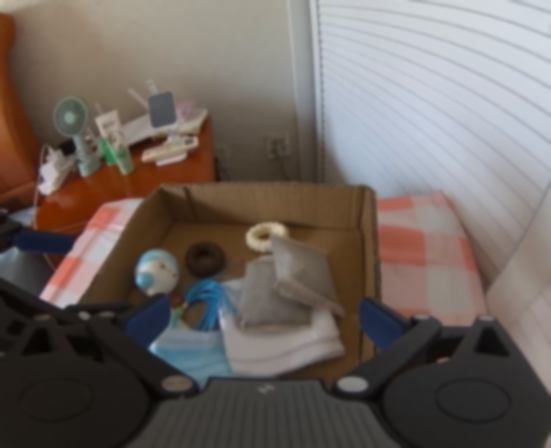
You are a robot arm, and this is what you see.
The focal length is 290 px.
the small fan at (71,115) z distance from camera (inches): 23
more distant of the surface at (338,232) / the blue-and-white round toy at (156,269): surface at (338,232)
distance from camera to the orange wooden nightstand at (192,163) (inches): 25
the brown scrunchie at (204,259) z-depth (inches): 13
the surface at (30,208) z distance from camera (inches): 25
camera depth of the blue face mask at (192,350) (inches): 8
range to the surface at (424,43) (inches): 13
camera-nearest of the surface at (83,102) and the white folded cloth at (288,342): white folded cloth at (288,342)
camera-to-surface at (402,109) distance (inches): 18
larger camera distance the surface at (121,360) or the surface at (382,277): surface at (382,277)
